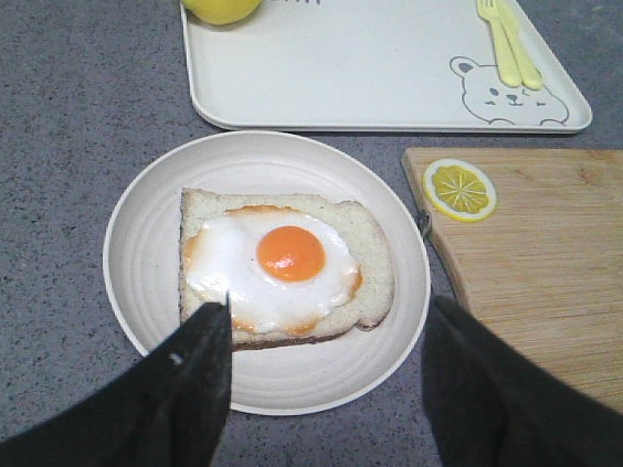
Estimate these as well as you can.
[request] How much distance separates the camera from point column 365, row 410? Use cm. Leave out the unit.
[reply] 31.7
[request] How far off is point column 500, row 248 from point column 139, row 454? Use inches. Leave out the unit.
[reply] 13.8
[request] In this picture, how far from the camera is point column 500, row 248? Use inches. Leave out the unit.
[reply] 15.2
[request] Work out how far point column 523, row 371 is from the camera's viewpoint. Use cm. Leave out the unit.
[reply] 8.5
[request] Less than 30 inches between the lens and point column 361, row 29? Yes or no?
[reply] yes
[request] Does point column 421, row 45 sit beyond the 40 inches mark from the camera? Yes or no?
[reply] no
